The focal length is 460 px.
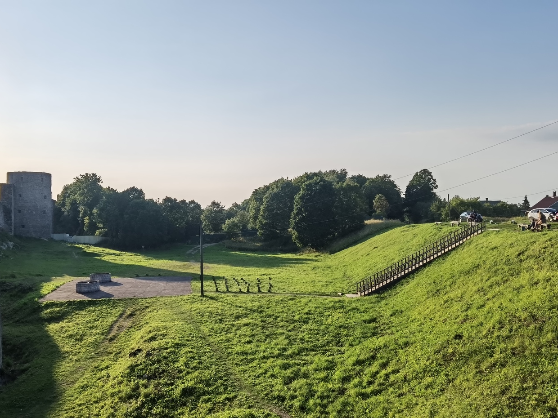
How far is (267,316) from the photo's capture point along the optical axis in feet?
65.0

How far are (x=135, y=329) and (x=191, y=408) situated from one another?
6917mm

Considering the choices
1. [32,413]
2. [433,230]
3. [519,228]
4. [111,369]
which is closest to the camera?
[32,413]

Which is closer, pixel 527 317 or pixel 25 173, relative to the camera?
pixel 527 317

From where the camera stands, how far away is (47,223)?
5222 centimetres

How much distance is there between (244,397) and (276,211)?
46.8 m

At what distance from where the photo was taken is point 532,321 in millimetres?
13754

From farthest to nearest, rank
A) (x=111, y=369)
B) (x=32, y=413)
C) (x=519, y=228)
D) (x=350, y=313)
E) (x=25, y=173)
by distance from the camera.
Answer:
(x=25, y=173) > (x=519, y=228) > (x=350, y=313) > (x=111, y=369) > (x=32, y=413)

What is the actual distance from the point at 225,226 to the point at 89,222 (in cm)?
2082

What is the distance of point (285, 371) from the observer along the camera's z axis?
14.9 m

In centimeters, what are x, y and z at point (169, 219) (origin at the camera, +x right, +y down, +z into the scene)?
(-1520, 148, 6211)

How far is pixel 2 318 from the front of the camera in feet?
74.9

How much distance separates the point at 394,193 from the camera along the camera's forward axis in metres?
70.5

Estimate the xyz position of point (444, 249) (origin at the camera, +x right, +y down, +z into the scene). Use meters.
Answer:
(8.37, 2.09, 24.51)

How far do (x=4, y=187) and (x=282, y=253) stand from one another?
32.8m

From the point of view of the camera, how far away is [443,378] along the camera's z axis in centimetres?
1296

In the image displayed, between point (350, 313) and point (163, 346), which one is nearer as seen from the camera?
point (163, 346)

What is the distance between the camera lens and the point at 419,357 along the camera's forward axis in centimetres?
1438

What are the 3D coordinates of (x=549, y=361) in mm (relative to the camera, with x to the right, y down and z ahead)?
(6532, 3722, 11990)

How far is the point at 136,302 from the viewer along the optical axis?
74.1ft

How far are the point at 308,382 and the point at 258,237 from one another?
50579 millimetres

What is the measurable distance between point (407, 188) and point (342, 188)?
16.2 metres
